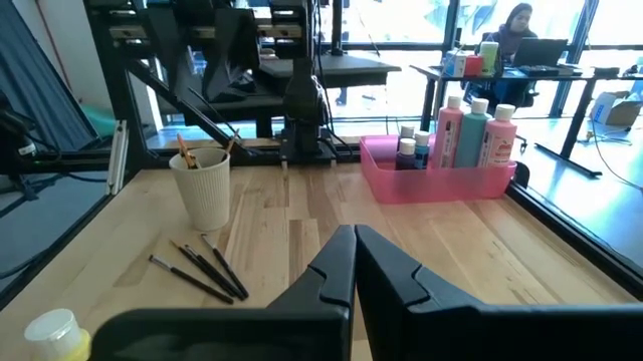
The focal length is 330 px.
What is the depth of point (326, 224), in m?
0.513
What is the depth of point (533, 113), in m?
3.649
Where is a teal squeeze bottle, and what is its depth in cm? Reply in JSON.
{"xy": [475, 130], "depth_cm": 57.7}
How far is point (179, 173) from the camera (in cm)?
44.4
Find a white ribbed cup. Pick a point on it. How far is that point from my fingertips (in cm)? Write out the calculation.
Where the fingertips would meet: at (359, 236), depth ≈ 10.9 cm
White ribbed cup: at (204, 186), depth ≈ 45.1 cm
Ahead = object depth - fingertip depth = 45.1 - 10.9 = 34.2 cm
Right of the fingertips ≈ -18.1 cm
Down from the fingertips ≈ -1.1 cm
Straight-line distance = sqrt(ahead^2 + right^2 + down^2) = sqrt(34.2^2 + (-18.1)^2 + (-1.1)^2) = 38.7 cm
